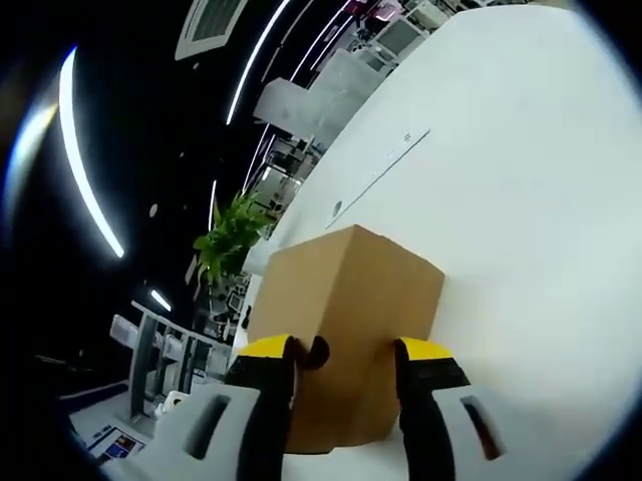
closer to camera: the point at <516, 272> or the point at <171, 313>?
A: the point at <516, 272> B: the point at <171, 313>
A
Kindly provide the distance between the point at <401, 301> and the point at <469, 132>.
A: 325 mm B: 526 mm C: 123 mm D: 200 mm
D
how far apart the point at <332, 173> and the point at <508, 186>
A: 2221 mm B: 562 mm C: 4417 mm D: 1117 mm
B
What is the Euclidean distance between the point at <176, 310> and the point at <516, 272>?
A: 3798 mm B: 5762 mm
B
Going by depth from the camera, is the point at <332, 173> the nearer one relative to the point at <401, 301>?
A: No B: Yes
A
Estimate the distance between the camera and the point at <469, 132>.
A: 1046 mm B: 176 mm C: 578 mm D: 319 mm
B
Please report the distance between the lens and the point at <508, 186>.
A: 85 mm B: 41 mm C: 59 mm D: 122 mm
D
